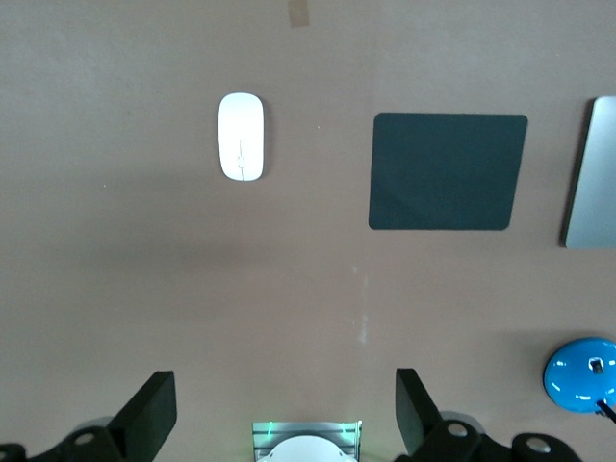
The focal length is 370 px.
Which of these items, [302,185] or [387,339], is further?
[387,339]

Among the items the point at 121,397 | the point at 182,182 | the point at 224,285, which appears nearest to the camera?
the point at 182,182

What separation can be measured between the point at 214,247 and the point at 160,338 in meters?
0.186

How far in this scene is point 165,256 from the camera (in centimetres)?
55.5

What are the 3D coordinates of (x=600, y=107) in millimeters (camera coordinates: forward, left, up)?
(486, -380, 168)

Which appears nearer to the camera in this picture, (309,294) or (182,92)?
(182,92)

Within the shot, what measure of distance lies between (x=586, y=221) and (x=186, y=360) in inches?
25.73

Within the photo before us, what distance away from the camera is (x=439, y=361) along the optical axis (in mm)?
621

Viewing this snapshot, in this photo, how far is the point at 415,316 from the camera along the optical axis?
592 mm

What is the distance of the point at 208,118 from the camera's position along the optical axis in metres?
0.492

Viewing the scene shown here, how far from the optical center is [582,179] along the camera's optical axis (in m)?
0.517

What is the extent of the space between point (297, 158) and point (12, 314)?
0.514 m

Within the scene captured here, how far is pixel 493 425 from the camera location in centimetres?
66.9

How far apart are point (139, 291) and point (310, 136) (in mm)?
351

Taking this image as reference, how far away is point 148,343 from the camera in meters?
0.604

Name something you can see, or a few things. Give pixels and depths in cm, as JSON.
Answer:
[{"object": "laptop", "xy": [593, 173], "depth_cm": 51.5}]

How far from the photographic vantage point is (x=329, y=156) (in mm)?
509

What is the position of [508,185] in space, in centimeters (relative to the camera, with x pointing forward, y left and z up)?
(52.4, -27.9, 7.1)
